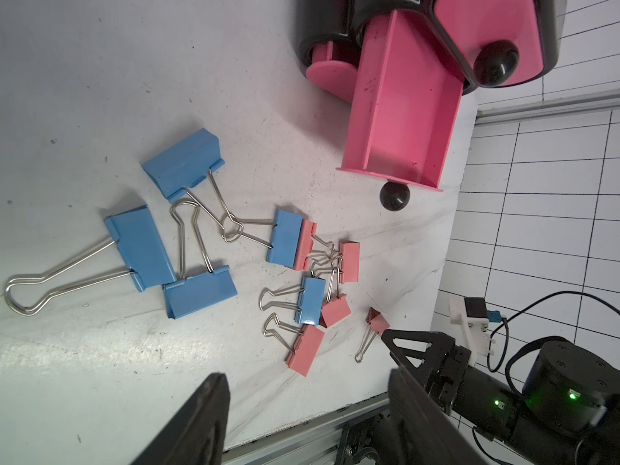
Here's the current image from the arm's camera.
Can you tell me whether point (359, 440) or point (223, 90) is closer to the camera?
Point (223, 90).
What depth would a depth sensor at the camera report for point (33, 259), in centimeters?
13.8 centimeters.
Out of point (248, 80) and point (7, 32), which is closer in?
Point (7, 32).
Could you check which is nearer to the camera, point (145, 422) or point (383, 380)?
Point (145, 422).
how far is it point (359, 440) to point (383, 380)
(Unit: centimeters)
11.3 centimeters.
